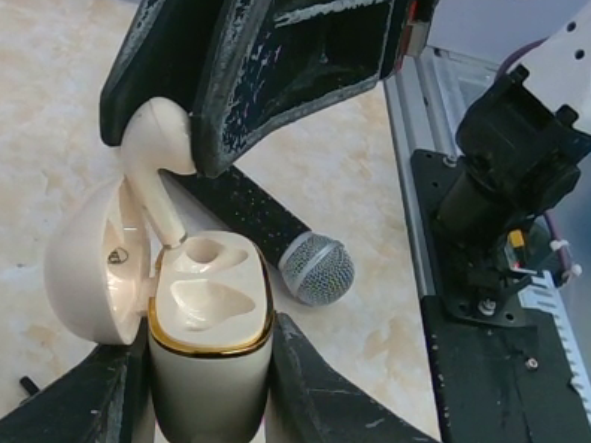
- If I'm looking through this camera, how far away is the surface at x=551, y=9, in millimeters?
= 802
- Where along the depth axis is the surface at x=44, y=325, counting from the camera, in millimeters?
= 400
- Give the range difference of the surface at x=390, y=133 relative to the surface at x=514, y=379. In millimeters, please.
= 173
- From where the camera stands, is the surface at x=75, y=160 or the surface at x=218, y=29 closer?
= surface at x=218, y=29
